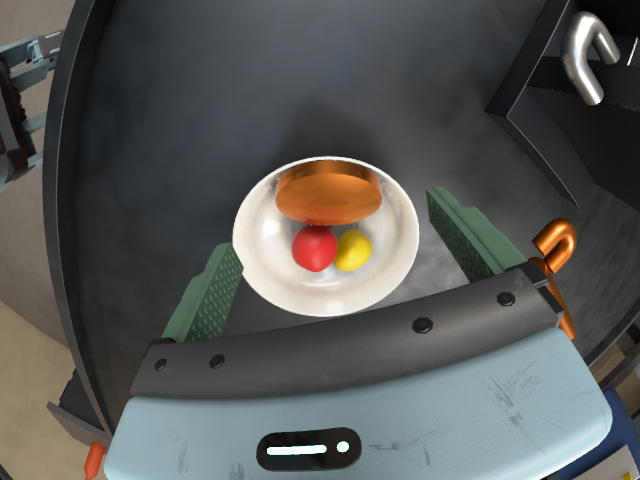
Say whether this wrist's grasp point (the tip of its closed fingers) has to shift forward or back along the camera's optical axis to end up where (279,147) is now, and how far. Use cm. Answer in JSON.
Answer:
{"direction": "forward", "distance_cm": 9.9}

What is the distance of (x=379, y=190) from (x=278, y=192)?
0.079 metres

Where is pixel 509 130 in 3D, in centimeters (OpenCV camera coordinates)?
(19.1, -11.0, 22.5)

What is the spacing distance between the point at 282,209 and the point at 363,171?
7.9 centimetres

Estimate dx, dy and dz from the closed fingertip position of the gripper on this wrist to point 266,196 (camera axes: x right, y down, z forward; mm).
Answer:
(-54, -35, 101)

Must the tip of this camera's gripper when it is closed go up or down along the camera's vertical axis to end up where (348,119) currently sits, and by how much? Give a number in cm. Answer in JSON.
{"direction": "up", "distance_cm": 10.5}

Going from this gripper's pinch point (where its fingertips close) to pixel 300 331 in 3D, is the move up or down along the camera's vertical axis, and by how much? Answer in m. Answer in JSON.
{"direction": "down", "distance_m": 0.027}

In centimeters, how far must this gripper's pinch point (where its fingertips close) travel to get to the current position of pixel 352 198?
7.1

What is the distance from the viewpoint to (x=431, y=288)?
351 mm

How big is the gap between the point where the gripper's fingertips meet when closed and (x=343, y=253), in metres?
0.124

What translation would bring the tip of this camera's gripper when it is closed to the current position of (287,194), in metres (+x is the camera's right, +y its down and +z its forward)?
(-0.030, -0.031, 0.064)

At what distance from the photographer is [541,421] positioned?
0.029 m

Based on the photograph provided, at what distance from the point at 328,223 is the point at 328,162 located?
2.77 inches

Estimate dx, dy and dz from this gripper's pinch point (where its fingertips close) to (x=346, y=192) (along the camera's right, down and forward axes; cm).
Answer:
(1.5, -3.1, 5.6)

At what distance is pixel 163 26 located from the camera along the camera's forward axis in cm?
18.0

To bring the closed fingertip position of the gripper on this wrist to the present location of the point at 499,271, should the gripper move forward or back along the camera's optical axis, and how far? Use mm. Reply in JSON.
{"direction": "back", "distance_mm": 76}

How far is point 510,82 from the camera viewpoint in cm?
20.0

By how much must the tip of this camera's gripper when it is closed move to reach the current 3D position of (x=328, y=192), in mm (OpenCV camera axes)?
(1, -30, 55)

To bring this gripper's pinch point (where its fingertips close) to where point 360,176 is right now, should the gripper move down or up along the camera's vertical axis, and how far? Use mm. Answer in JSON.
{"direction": "up", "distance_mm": 41}

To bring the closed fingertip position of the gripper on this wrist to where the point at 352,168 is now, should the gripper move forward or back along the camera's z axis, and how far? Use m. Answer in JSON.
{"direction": "forward", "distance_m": 0.047}
